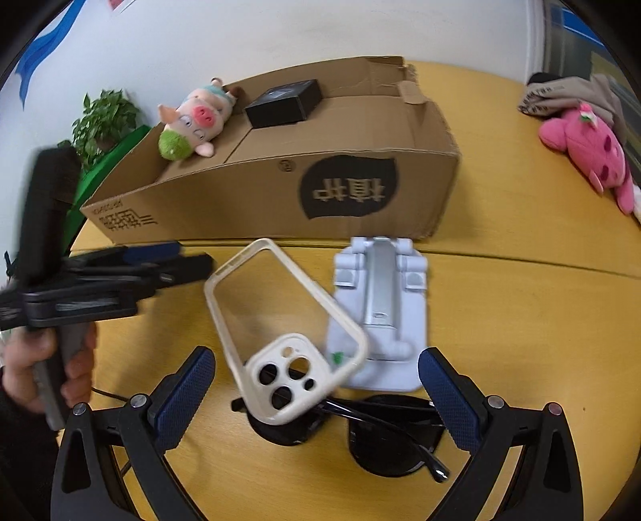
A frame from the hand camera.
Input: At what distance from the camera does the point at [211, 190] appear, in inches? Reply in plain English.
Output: The distance from the camera to the point at [211, 190] is 6.8 inches.
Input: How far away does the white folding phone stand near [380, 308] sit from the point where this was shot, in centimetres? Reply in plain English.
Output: In camera coordinates, the white folding phone stand near [380, 308] has a depth of 14.9 centimetres.
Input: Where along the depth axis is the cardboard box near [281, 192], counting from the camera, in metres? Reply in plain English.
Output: Seen from the camera, the cardboard box near [281, 192] lies at a depth of 0.167 metres.
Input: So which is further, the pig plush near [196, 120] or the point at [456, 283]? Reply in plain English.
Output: As for the pig plush near [196, 120] and the point at [456, 283], the farther away is the pig plush near [196, 120].
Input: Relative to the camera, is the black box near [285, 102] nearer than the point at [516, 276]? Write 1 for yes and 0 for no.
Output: 0
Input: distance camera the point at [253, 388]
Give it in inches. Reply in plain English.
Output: The point at [253, 388] is at a depth of 5.1 inches.
